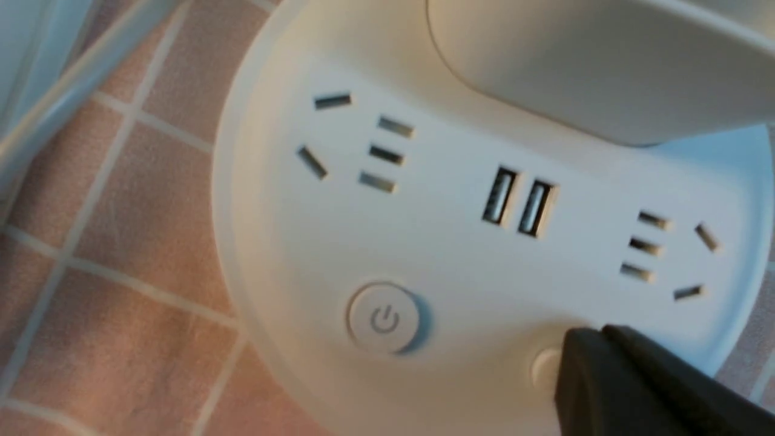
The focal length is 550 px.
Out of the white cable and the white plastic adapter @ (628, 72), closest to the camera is the white plastic adapter.
